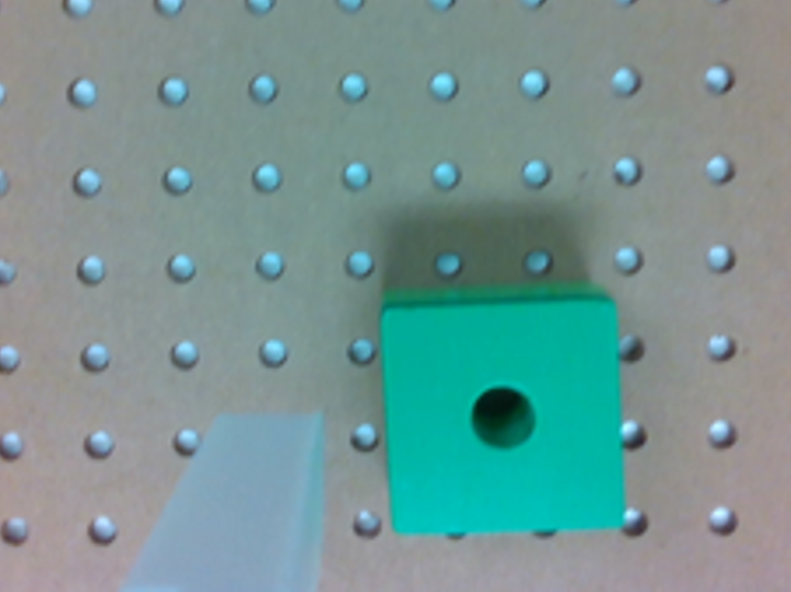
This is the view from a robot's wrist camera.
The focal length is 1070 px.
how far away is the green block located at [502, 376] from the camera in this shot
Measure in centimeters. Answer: Approx. 27.2 cm.
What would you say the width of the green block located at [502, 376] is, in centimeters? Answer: Approx. 5.8 cm.
